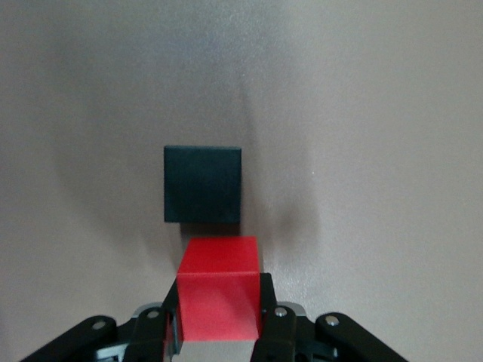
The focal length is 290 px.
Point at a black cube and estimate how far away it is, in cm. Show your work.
Position in the image: (203, 184)
Endpoints: (164, 185), (241, 185)
Span in the image = 241 - 164 = 77 px
True span ≈ 3.6 cm
Depth = focal length * true span / span in the image = 290 * 3.6 / 77 = 13.6 cm
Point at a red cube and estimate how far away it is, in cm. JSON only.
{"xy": [220, 283], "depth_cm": 12.0}
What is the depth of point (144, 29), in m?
0.156
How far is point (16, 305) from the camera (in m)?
0.171
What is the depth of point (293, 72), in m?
0.159
